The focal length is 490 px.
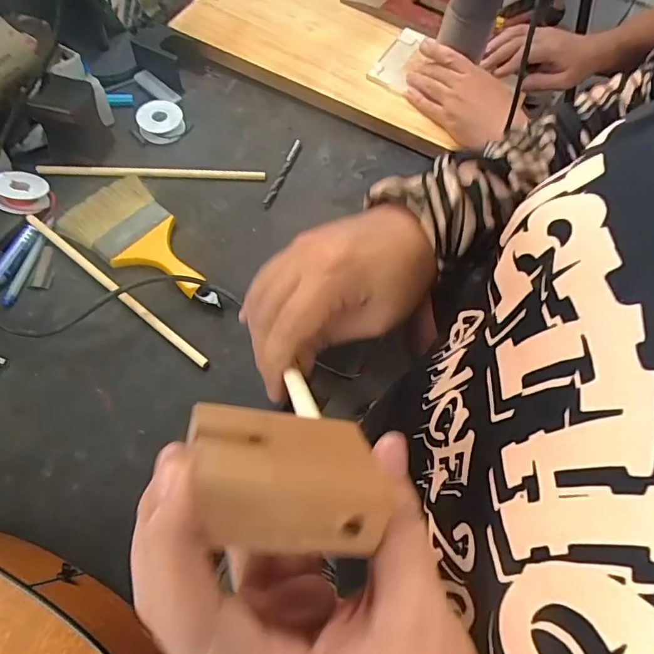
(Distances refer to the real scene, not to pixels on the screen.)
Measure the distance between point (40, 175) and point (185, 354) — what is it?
325 mm

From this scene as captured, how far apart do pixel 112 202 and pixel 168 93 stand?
22.8 centimetres

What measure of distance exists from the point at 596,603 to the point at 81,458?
1.611 ft

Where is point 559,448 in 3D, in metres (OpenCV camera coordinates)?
(0.079, 0.041, 0.168)

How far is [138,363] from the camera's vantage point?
0.546 meters

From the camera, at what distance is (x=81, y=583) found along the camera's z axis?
402 mm

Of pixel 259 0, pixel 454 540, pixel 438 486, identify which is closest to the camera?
pixel 454 540

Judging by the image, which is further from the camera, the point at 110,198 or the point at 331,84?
the point at 331,84

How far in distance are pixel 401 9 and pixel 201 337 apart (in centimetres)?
65.2

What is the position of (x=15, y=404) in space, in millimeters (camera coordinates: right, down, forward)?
(-331, 83, 527)

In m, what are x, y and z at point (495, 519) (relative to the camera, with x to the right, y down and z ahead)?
(0.064, 0.073, 0.188)

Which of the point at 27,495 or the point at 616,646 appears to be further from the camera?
the point at 27,495

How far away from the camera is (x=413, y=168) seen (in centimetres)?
71.6

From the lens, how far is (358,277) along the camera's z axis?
0.877 ft

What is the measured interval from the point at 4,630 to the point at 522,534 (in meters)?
0.338

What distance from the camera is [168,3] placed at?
0.814m

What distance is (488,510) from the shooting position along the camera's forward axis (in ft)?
0.634

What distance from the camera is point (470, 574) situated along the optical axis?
0.631 ft

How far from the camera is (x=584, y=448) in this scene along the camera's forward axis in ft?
0.521

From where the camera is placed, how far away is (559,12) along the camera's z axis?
145.1 centimetres

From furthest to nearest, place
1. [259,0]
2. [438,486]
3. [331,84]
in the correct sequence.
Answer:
[259,0], [331,84], [438,486]

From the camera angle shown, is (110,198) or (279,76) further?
(279,76)

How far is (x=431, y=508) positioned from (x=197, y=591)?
0.415 feet
